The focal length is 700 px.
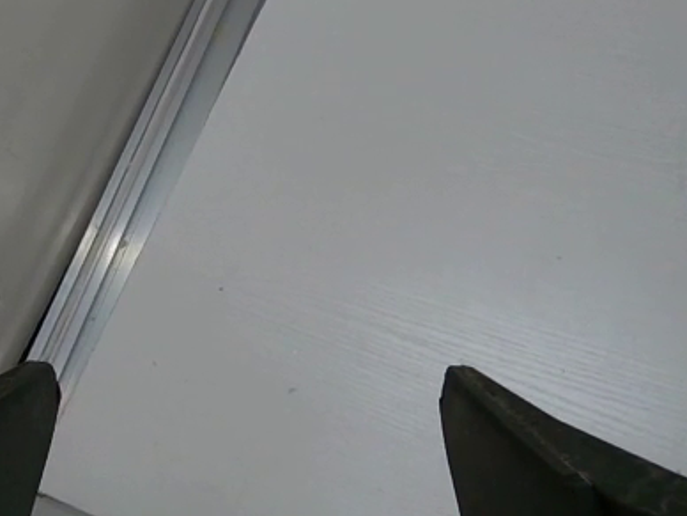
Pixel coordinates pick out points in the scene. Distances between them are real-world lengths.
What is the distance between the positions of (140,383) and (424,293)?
222mm

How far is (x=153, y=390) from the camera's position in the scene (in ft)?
1.644

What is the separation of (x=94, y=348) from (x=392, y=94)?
31.9 centimetres

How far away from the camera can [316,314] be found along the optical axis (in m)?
0.520

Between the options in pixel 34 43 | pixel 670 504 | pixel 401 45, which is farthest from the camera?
pixel 401 45

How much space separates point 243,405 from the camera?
1.621 feet

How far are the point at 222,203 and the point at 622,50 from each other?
351 mm

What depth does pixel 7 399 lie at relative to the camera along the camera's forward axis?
118 mm

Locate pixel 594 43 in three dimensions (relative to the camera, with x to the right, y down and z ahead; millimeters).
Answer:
(205, -176, 607)

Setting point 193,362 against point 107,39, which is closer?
point 193,362

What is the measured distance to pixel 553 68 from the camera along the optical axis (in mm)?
600

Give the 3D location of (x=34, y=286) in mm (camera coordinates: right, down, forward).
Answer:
(-257, 23, 555)

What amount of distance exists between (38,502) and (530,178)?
0.445 meters

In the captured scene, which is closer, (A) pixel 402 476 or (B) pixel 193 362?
(A) pixel 402 476

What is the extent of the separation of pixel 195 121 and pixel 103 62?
0.091 meters

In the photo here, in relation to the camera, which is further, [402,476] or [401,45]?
[401,45]

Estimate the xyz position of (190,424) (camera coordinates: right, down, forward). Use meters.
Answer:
(-0.111, 0.121, 0.490)

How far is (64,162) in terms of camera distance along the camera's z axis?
1.812ft

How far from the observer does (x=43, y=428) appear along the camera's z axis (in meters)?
0.137

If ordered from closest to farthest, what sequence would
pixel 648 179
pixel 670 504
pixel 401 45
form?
pixel 670 504
pixel 648 179
pixel 401 45

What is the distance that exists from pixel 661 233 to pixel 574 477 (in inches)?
19.51

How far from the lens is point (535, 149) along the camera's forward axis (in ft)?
1.869

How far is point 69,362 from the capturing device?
0.527 metres
